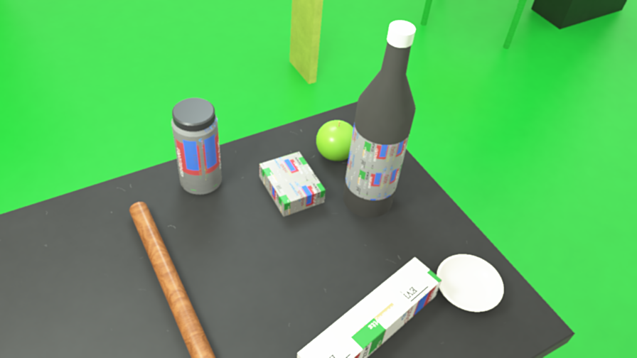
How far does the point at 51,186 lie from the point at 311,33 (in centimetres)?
102.9

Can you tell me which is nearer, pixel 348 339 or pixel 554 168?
pixel 348 339

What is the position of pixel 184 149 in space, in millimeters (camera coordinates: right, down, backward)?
(-184, -41, -796)

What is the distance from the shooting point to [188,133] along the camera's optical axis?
2.543 ft

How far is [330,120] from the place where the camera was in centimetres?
100.4

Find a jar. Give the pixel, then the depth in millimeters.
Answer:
(197, 145), 788 millimeters

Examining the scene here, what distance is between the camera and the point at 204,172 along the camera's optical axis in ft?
2.720

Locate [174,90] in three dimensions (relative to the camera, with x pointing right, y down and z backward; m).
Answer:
(-0.546, -0.335, -2.194)

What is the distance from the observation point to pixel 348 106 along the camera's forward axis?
3.388 feet

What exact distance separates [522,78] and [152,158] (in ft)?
4.989

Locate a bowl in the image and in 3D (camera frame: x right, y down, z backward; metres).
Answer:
[470, 283], at (0.207, 0.142, -0.790)

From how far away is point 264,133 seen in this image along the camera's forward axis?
0.969 meters

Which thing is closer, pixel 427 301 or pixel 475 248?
pixel 427 301

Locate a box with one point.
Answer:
[291,183]

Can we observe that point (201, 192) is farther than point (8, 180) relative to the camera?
No

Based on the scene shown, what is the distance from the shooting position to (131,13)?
8.288 ft

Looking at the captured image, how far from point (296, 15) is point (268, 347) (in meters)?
1.684

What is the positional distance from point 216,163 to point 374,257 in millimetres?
263

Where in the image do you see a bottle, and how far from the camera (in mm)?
[381,129], 734 mm

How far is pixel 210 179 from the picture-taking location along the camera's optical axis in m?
0.845

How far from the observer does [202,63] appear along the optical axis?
7.615 ft
